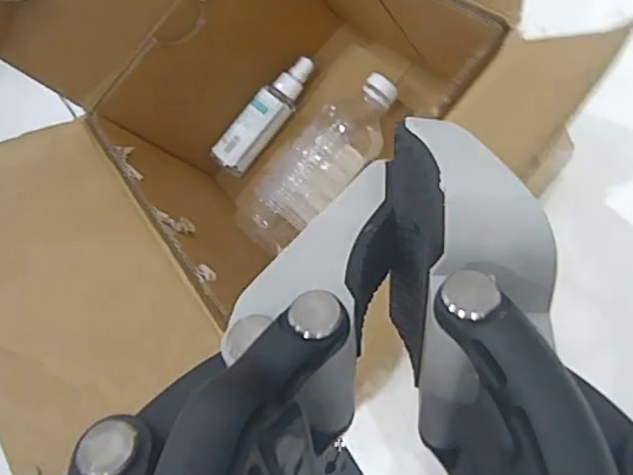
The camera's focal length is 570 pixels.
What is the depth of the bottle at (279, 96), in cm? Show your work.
True size ≈ 13.7 cm
Endpoints: (223, 166), (310, 59)
Apparent size = √((310 − 223)² + (166 − 59)²) = 138 px
Depth = focal length × true size ÷ apparent size = 570 × 13.7 ÷ 138 = 56.6 cm
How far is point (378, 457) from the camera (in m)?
0.420
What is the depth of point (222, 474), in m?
0.066
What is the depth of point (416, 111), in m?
0.519
